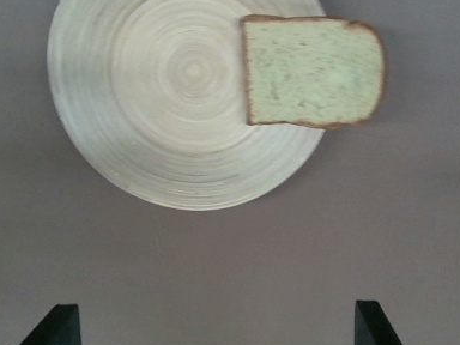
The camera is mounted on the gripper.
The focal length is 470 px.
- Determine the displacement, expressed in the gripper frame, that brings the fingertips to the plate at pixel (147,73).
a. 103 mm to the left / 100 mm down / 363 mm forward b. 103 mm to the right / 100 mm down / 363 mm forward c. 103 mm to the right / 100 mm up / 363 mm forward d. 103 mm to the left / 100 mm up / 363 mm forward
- d
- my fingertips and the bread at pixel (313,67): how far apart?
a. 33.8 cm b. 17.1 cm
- a
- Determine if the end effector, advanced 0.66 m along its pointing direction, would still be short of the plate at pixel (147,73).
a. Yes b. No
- b
